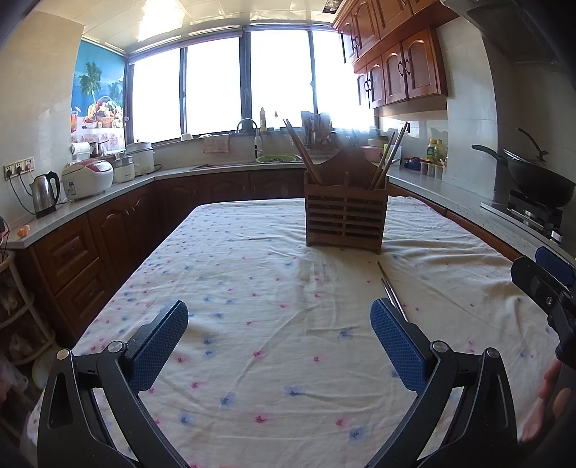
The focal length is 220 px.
- How far back is pixel (418, 202) relative to pixel (175, 250), as seen by the camera (mm)?
- 258 mm.
- Assess if the cloth-covered worktop at (273, 324) is at a larger distance from the camera than pixel (254, 271).
- Nope.
- Figure out whether pixel (441, 119) or pixel (151, 402) is nearer the camera.
- Pixel (151, 402).
- How far away does pixel (282, 408) sit from the point where this was shot (mm)?
- 138 mm.
